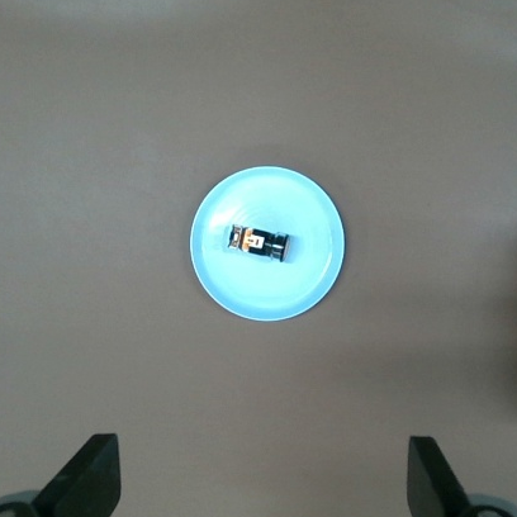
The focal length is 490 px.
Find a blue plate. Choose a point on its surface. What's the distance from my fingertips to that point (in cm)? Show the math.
Where the fingertips would meet: pixel (263, 463), depth ~ 16.4 cm
Blue plate: pixel (271, 199), depth ~ 60.2 cm
Forward = object depth - fingertip depth = 60.2 - 16.4 = 43.8 cm
Right of the fingertips ~ -1.7 cm
Down from the fingertips ~ -15.8 cm
Total distance = sqrt(forward**2 + right**2 + down**2) = sqrt(43.8**2 + (-1.7)**2 + (-15.8)**2) = 46.6 cm
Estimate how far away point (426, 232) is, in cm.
61.2
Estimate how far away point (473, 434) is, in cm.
62.9
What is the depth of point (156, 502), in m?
0.63
